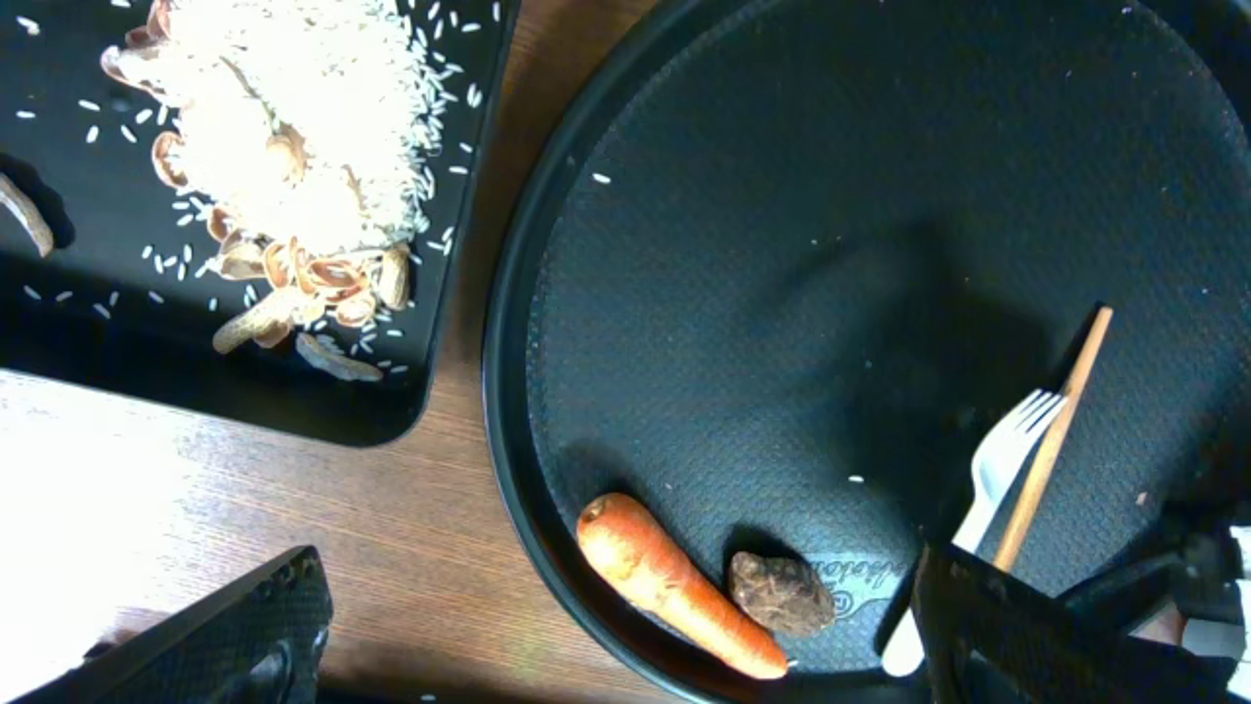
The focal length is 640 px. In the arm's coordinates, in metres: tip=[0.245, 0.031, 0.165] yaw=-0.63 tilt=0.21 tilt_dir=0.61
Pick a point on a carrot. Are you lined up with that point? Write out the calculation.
Carrot: at (632, 550)
Going straight down, the gripper lands at: (596, 327)
Offset right in the image ≈ 0.014 m
Offset up in the image ≈ -0.086 m
Image right, in the arm's axes = (cos(yaw), sin(yaw)) = (cos(-0.63), sin(-0.63)) = (0.808, -0.589)
Image up, in the arm's axes = (-sin(yaw), cos(yaw)) = (0.589, 0.808)
Move = offset right × image right + offset up × image up = 0.014 × (0.808, -0.589) + (-0.086) × (0.589, 0.808) = (-0.039, -0.078) m
Goal = tip + move = (0.245, 0.031) + (-0.039, -0.078) = (0.206, -0.047) m
Distance to move = √((-0.039)² + (-0.078)²) = 0.087 m
Lined up (within 0.02 m)? 0.087 ≥ 0.02, so no
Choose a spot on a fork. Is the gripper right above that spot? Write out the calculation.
Fork: at (1009, 440)
Going straight down, the gripper lands at: (596, 327)
Offset right in the image ≈ 0.188 m
Offset up in the image ≈ -0.053 m
Image right, in the arm's axes = (cos(yaw), sin(yaw)) = (cos(-0.63), sin(-0.63)) = (0.808, -0.589)
Image up, in the arm's axes = (-sin(yaw), cos(yaw)) = (0.589, 0.808)
Move = offset right × image right + offset up × image up = 0.188 × (0.808, -0.589) + (-0.053) × (0.589, 0.808) = (0.121, -0.154) m
Goal = tip + move = (0.245, 0.031) + (0.121, -0.154) = (0.366, -0.123) m
Distance to move = √(0.121² + (-0.154)²) = 0.196 m
Lined up (within 0.02 m)? 0.196 ≥ 0.02, so no
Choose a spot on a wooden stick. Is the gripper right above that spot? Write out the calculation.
Wooden stick: at (1052, 440)
Going straight down, the gripper lands at: (596, 327)
Offset right in the image ≈ 0.211 m
Offset up in the image ≈ -0.054 m
Image right, in the arm's axes = (cos(yaw), sin(yaw)) = (cos(-0.63), sin(-0.63)) = (0.808, -0.589)
Image up, in the arm's axes = (-sin(yaw), cos(yaw)) = (0.589, 0.808)
Move = offset right × image right + offset up × image up = 0.211 × (0.808, -0.589) + (-0.054) × (0.589, 0.808) = (0.139, -0.168) m
Goal = tip + move = (0.245, 0.031) + (0.139, -0.168) = (0.384, -0.137) m
Distance to move = √(0.139² + (-0.168)²) = 0.218 m
Lined up (within 0.02 m)? 0.218 ≥ 0.02, so no
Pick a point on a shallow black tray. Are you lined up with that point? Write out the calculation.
Shallow black tray: at (141, 354)
Going straight down, the gripper lands at: (596, 327)
Offset right in the image ≈ -0.174 m
Offset up in the image ≈ -0.007 m
Image right, in the arm's axes = (cos(yaw), sin(yaw)) = (cos(-0.63), sin(-0.63)) = (0.808, -0.589)
Image up, in the arm's axes = (-sin(yaw), cos(yaw)) = (0.589, 0.808)
Move = offset right × image right + offset up × image up = -0.174 × (0.808, -0.589) + (-0.007) × (0.589, 0.808) = (-0.145, 0.097) m
Goal = tip + move = (0.245, 0.031) + (-0.145, 0.097) = (0.100, 0.128) m
Distance to move = √((-0.145)² + 0.097²) = 0.174 m
Lined up (within 0.02 m)? 0.174 ≥ 0.02, so no
